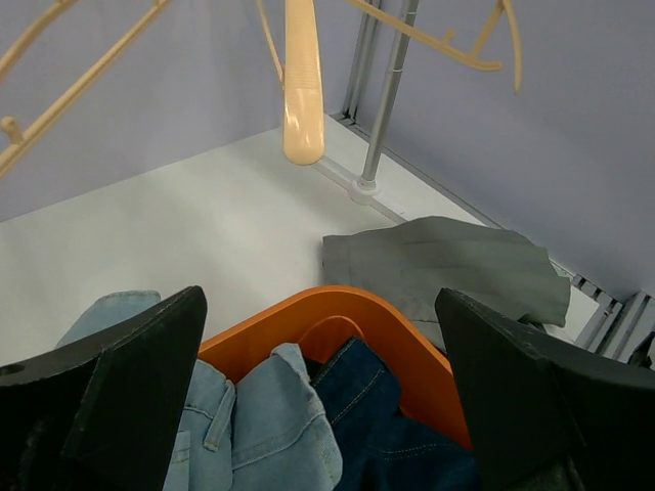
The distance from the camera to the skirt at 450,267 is 61.3 cm.
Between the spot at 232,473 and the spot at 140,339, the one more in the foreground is the spot at 140,339.
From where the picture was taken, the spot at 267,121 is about 85.1 cm away.
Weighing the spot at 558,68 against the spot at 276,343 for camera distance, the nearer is the spot at 276,343.
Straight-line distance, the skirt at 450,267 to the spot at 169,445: 55.0 cm.
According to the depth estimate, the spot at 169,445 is 11.6 cm from the camera.
